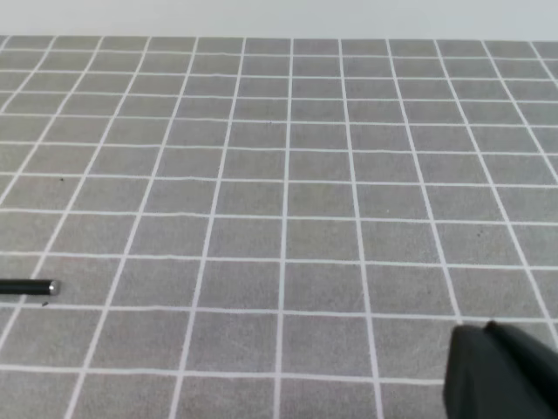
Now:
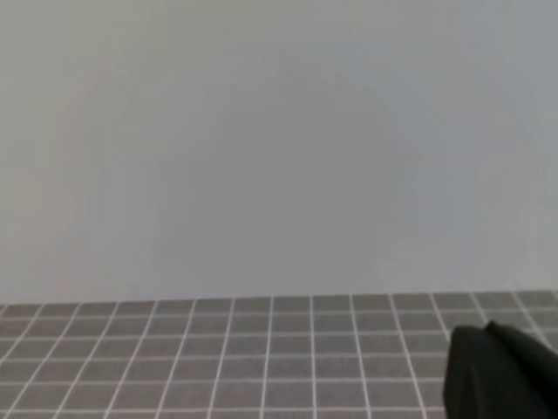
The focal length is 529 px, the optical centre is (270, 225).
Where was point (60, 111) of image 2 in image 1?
out of view
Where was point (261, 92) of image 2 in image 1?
out of view
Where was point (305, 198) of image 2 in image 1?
out of view
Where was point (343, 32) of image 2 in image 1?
out of view
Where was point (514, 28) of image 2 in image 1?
out of view
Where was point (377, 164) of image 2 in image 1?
out of view
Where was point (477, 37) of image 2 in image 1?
out of view
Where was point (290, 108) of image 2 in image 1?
out of view
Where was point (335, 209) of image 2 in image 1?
out of view
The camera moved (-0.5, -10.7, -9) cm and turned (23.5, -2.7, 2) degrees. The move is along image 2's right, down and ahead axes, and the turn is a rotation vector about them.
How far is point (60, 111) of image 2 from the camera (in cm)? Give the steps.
In image 1: out of view, so can't triangulate
Depth by eye: about 62.8 cm
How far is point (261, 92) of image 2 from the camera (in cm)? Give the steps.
In image 1: out of view, so can't triangulate
Depth by eye: about 60.6 cm
